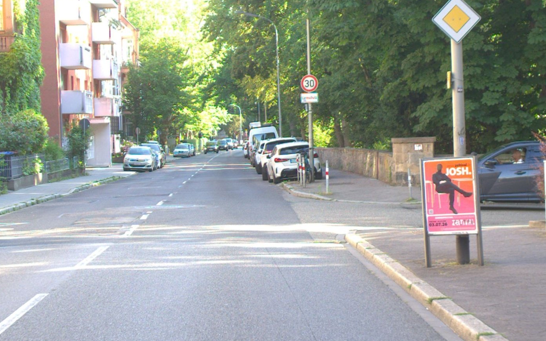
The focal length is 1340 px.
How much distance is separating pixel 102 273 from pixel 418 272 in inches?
144

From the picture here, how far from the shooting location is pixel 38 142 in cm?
5088

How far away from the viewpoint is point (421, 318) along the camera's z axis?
12037 millimetres

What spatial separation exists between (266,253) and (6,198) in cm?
2178

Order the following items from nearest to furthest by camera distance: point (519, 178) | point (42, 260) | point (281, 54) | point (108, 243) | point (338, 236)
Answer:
point (42, 260) → point (108, 243) → point (338, 236) → point (519, 178) → point (281, 54)

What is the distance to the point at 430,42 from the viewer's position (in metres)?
43.6

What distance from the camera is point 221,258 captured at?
17987 mm

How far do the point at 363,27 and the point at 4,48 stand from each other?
14.2 m

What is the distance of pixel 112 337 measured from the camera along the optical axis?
10.6 metres

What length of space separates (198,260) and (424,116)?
32.3 m

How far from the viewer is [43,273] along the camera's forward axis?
52.0 feet

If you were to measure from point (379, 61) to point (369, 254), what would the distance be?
110ft

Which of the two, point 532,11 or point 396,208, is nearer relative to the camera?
point 396,208

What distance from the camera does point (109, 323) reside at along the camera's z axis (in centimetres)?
1149

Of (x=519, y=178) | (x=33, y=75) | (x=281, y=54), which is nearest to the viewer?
(x=519, y=178)

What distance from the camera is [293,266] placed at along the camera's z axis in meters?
17.1

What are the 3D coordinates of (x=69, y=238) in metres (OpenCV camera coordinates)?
(-3.42, 1.13, 22.44)

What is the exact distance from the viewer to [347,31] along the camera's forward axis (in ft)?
173

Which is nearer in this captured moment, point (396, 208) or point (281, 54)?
point (396, 208)

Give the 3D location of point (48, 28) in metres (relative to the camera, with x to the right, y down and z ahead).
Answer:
(-11.62, -7.32, 69.16)

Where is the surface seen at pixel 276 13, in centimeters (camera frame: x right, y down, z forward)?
(22, -878, 7535)

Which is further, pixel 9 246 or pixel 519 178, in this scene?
pixel 519 178

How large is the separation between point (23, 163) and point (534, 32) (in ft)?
60.5
